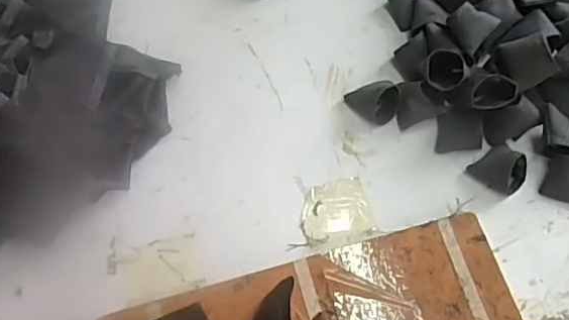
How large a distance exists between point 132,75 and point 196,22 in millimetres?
122

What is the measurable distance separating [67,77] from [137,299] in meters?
0.160

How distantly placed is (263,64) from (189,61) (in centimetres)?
6.3

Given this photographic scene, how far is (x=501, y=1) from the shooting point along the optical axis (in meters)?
0.470

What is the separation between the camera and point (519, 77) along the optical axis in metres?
0.438

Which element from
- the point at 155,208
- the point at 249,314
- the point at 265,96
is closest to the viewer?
the point at 249,314

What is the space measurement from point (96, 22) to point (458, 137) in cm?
28.9

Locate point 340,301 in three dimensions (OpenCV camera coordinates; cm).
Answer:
(3.8, 9.6, 39.3)

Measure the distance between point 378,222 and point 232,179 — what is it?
0.384ft

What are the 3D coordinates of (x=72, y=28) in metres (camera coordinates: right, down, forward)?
(-0.150, -0.093, 0.417)

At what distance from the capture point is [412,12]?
504 mm

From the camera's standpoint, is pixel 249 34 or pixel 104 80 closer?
pixel 104 80

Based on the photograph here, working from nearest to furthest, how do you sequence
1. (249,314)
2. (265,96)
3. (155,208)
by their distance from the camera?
(249,314) → (155,208) → (265,96)

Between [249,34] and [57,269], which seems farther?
[249,34]

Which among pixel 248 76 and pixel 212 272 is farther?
pixel 248 76

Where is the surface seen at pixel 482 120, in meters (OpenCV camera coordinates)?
(0.156, -0.031, 0.443)

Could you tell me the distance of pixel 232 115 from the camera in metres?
0.474

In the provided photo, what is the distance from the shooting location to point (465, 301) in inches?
15.49

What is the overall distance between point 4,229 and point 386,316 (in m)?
0.264

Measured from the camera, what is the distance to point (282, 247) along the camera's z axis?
0.423 metres

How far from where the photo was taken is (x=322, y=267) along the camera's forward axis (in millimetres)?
403

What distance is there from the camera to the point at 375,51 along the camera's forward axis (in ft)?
1.639

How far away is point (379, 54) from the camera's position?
49.8 centimetres
